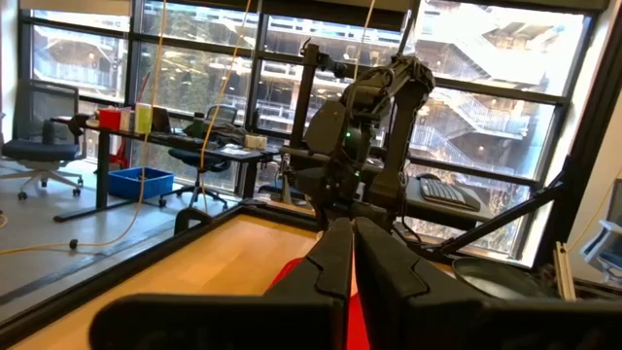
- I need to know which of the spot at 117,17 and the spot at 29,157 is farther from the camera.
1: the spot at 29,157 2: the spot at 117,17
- 2
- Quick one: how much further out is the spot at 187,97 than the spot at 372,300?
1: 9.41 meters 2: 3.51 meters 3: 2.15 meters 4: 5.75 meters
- 2
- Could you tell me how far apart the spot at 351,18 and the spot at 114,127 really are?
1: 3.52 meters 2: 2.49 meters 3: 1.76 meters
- 2
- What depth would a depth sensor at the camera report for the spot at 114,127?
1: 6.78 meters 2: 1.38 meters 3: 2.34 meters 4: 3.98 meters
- 3
